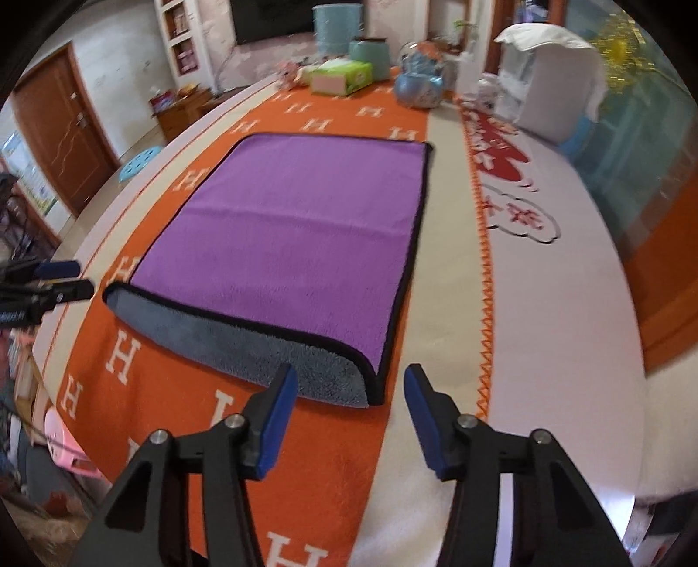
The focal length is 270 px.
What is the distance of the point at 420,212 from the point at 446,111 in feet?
1.187

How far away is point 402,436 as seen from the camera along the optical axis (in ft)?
0.537

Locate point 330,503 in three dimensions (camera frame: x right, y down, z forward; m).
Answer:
(-0.014, 0.137, 0.141)

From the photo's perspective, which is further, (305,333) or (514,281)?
(514,281)

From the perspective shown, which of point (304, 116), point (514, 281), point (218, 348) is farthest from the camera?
point (304, 116)

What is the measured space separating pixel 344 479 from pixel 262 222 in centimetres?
24.4

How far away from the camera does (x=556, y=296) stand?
0.215m

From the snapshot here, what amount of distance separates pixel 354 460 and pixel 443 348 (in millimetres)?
105

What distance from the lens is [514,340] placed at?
0.195 m

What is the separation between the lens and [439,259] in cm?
23.4

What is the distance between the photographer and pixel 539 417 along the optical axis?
0.162 meters

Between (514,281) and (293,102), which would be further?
(293,102)

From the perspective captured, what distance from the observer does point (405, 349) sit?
0.195 meters

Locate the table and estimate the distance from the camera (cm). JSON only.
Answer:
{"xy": [567, 326], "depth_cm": 19.9}

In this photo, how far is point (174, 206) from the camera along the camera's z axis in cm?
29.3

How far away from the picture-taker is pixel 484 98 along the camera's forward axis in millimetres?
411

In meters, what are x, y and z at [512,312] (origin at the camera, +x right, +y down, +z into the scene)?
(0.145, 0.011, 0.208)

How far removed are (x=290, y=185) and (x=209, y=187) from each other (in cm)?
11.9
